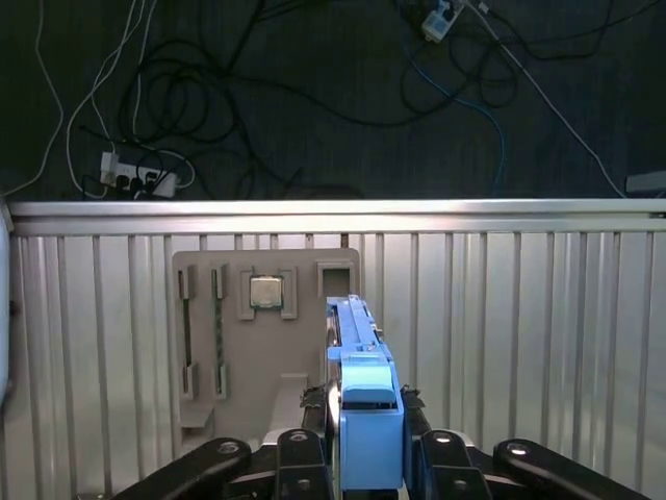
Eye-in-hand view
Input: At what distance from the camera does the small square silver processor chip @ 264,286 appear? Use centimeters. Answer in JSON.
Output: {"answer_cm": 44.5}
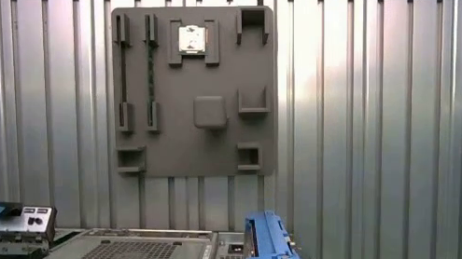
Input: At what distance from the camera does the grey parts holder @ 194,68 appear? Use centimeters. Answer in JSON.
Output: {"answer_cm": 47.4}
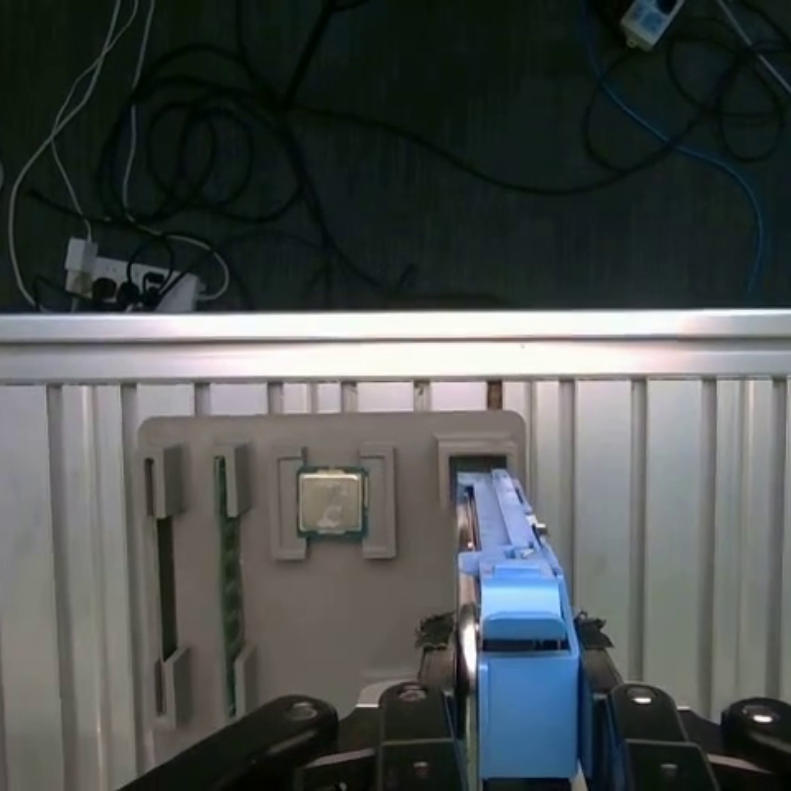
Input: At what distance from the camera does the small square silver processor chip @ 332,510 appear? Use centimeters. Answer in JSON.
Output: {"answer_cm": 33.7}
